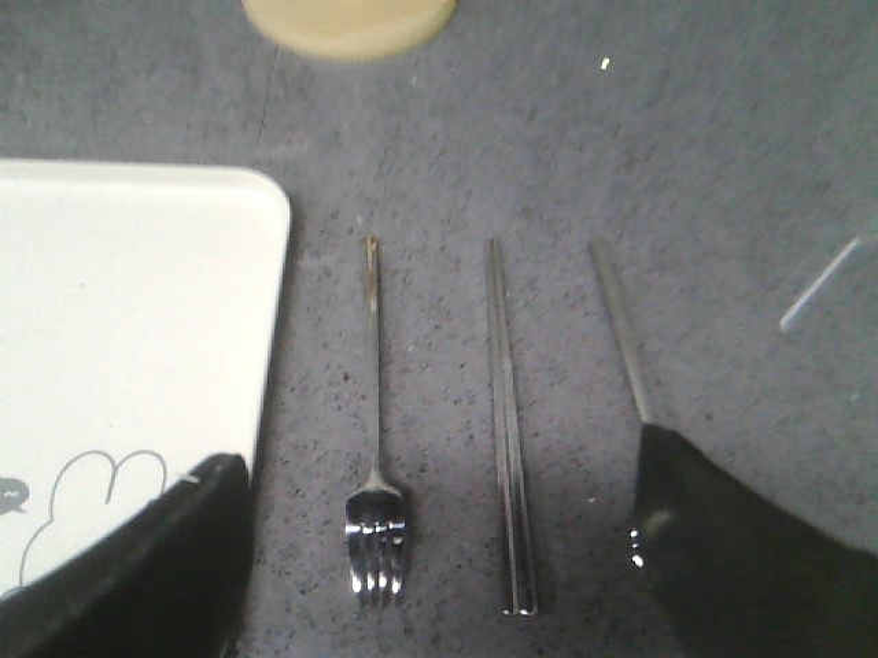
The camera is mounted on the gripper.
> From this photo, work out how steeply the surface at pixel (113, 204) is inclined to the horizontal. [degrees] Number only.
2
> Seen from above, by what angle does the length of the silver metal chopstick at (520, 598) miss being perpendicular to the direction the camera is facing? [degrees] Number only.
89
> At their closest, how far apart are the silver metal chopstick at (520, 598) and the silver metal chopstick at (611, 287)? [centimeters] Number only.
4.8
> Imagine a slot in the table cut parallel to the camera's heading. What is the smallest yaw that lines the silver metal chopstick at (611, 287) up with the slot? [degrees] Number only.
11
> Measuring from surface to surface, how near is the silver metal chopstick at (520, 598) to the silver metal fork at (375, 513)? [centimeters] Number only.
4.1
